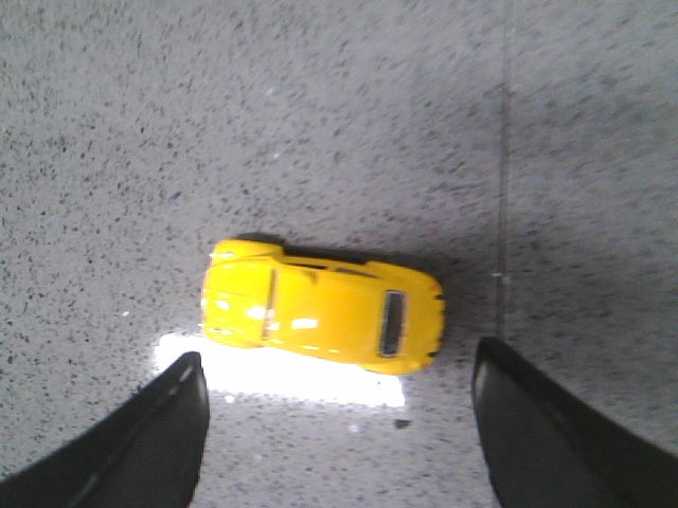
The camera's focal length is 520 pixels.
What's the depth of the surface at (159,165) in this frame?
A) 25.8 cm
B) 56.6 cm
A
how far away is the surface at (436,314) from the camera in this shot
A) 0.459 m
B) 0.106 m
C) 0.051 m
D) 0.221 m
D
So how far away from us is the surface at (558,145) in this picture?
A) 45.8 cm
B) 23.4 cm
B
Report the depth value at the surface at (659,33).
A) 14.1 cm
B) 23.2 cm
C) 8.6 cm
B
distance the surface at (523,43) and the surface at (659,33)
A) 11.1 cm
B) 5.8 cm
B
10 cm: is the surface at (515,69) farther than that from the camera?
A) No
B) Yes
B
